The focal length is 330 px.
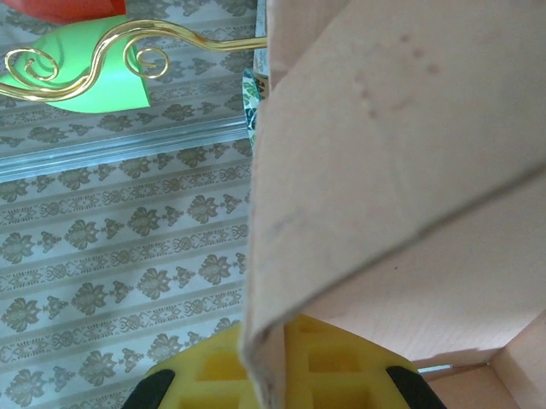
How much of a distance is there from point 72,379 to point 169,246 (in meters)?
0.32

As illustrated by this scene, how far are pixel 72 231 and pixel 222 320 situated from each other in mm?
388

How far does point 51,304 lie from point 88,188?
259 millimetres

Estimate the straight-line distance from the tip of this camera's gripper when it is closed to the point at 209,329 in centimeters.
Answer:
67.9

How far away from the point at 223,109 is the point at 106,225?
14.60 inches

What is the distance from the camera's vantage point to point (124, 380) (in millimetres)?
674

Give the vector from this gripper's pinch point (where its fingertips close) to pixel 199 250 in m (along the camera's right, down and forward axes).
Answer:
(-0.173, 0.068, 0.659)

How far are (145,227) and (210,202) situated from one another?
6.14 inches

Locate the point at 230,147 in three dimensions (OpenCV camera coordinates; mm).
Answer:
(-110, -139, 819)

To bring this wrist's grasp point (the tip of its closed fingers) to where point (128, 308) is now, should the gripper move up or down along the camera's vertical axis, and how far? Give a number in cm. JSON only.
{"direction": "down", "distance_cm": 18.7}

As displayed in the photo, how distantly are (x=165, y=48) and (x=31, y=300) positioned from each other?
0.59 metres

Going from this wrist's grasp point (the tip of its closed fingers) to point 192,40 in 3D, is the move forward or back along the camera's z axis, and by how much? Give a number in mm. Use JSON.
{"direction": "forward", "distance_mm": 166}

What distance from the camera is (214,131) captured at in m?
0.80

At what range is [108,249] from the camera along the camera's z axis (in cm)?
73.3

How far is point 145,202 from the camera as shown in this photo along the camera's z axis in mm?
766

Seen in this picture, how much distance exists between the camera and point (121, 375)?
26.60 inches

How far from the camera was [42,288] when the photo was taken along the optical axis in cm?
70.0

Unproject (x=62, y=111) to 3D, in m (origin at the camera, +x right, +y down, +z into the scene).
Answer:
(-0.403, -0.176, 0.623)

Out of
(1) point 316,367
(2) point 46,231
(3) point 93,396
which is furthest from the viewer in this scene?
(2) point 46,231

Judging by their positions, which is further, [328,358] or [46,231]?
[46,231]

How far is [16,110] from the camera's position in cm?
59.1

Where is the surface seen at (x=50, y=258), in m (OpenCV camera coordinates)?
(-0.488, 0.118, 0.716)

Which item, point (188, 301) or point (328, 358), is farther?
point (188, 301)

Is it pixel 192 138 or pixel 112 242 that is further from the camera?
pixel 192 138

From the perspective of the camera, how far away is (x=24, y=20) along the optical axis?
1.386 feet

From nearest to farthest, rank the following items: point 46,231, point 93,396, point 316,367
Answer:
point 316,367, point 93,396, point 46,231

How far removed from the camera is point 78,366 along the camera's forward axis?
0.67 m
